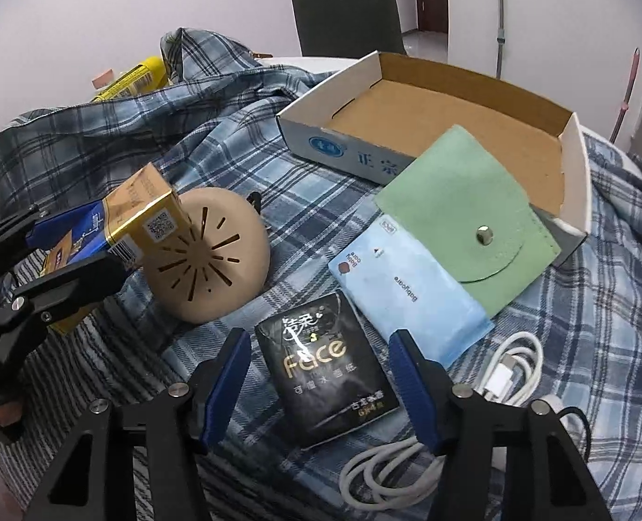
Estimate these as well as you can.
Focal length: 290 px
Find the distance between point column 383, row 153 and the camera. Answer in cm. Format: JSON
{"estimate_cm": 17.4}

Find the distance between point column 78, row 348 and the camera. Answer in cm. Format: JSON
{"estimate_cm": 12.3}

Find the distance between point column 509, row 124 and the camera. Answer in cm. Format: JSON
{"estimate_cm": 22.7}

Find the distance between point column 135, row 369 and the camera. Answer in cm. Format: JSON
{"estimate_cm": 12.4}

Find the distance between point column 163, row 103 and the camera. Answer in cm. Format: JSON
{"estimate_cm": 24.4}

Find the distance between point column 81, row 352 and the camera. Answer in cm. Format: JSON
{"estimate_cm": 12.1}

